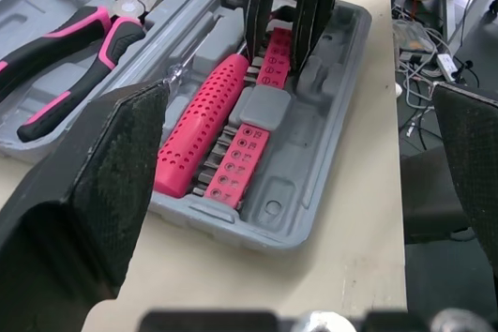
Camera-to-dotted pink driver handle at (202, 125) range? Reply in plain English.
Looks like 18.9 cm.

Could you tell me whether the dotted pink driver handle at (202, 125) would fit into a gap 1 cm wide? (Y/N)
N

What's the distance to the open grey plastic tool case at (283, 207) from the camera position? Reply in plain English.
It's roughly 18.0 cm from the lens.

